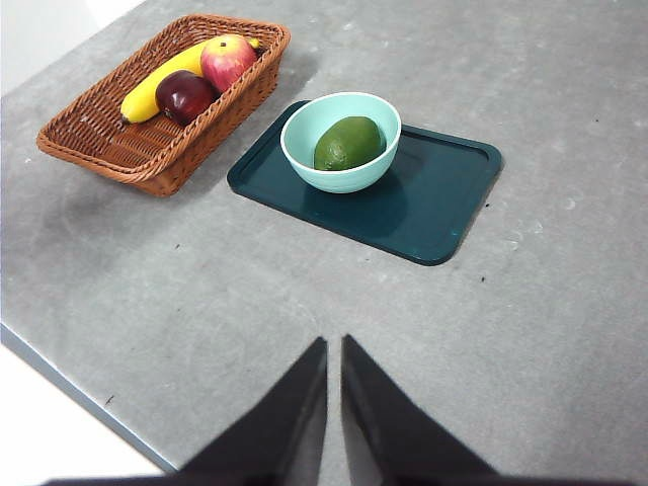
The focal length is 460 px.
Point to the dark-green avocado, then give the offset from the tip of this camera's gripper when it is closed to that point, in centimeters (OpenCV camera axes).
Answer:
(348, 143), offset (1.5, -12.5, 32.1)

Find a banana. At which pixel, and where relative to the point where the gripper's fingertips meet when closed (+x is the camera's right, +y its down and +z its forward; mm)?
(153, 86), offset (-223, -223, 447)

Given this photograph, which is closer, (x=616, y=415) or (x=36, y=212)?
(x=616, y=415)

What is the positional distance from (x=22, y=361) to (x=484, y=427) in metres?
0.401

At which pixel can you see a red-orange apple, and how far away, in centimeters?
[228, 60], 54.5 centimeters

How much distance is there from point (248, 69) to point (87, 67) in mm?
366

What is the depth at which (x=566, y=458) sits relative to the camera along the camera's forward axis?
0.306m

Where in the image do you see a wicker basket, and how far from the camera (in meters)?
[112, 141], 0.582 meters

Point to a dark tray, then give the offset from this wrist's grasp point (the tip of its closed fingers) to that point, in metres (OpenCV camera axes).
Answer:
(435, 191), offset (0.104, -0.080, 0.337)

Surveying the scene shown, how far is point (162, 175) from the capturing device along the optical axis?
1.585ft

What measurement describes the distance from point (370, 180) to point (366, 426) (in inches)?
14.70

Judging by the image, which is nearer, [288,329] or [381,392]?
[381,392]

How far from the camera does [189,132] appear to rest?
1.585 ft

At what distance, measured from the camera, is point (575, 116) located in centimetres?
49.8

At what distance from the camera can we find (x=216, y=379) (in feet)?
1.238

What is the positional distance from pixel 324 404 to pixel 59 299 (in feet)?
1.441

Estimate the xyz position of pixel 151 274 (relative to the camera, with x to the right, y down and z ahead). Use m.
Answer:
(-0.179, 0.033, 0.455)

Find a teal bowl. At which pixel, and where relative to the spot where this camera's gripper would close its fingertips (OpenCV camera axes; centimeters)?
(303, 131), offset (-3.1, -14.3, 34.4)

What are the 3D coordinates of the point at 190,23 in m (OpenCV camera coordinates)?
(-0.200, -0.309, 0.651)

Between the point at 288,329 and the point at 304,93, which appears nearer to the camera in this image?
the point at 288,329

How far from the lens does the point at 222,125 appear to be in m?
0.541

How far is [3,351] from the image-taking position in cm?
42.6

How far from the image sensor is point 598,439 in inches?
12.16
